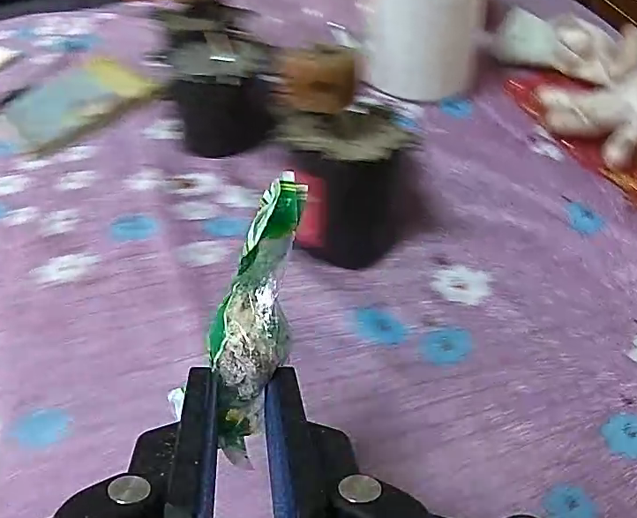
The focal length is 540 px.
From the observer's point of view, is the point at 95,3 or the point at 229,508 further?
the point at 95,3

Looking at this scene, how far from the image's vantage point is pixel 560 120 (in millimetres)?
330

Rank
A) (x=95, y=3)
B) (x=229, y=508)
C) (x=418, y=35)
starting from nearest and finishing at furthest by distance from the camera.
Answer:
(x=229, y=508)
(x=418, y=35)
(x=95, y=3)

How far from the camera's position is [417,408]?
207 millimetres

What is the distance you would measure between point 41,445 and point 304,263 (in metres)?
0.140

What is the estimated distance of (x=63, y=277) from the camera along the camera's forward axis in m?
0.242

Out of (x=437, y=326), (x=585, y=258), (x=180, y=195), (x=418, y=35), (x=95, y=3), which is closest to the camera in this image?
(x=437, y=326)

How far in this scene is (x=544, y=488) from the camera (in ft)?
0.600

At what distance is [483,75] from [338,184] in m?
0.240

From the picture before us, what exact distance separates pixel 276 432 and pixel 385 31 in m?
0.306

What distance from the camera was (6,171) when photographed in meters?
0.301

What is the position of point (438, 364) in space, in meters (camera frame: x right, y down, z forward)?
(0.051, 0.044, 0.221)

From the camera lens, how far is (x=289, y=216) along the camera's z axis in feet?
0.379

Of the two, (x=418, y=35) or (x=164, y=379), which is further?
(x=418, y=35)

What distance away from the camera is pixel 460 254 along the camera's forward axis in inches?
10.38

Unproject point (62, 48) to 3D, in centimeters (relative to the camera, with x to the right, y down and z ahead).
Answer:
(-22.1, -18.6, 41.2)

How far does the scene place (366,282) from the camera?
247 mm

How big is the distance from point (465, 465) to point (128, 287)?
0.165 m

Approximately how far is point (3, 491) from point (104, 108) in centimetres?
26.4

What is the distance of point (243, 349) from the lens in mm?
112

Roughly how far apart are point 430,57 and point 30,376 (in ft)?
0.999

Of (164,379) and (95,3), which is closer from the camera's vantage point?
(164,379)

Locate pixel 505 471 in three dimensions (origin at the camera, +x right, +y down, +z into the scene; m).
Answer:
(0.074, 0.081, 0.188)
